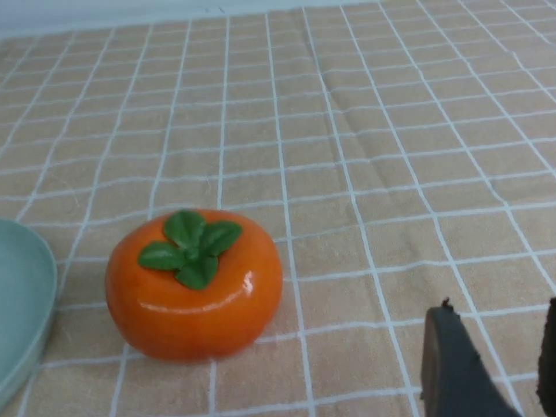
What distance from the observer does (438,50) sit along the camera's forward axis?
0.554 m

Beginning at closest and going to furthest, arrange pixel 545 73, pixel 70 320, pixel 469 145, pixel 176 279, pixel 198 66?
pixel 176 279 → pixel 70 320 → pixel 469 145 → pixel 545 73 → pixel 198 66

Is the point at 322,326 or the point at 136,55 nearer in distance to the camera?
the point at 322,326

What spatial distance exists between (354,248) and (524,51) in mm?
336

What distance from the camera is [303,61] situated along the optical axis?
56.6 cm

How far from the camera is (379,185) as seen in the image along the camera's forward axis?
0.381 meters

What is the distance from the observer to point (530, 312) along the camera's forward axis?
27.7 cm

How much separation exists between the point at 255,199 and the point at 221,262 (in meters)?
0.133

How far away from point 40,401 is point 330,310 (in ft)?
0.515

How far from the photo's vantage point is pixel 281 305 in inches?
11.80

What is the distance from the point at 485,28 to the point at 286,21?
0.235 metres

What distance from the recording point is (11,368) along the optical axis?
283 millimetres

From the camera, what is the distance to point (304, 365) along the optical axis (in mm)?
267

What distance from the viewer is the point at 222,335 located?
9.66 inches

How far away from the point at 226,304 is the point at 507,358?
0.141m

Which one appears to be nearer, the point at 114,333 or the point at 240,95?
the point at 114,333

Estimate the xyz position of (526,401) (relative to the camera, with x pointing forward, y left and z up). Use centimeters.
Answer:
(23.8, -11.4, -8.9)

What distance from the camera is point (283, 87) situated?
52.2 centimetres

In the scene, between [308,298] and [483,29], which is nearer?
[308,298]

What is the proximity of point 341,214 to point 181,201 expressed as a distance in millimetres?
119

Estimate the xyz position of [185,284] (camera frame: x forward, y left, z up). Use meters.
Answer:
(0.247, 0.043, -0.036)

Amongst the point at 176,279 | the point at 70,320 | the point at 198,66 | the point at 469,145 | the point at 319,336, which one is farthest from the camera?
the point at 198,66

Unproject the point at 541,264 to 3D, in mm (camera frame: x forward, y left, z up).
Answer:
(302, -153, -33)
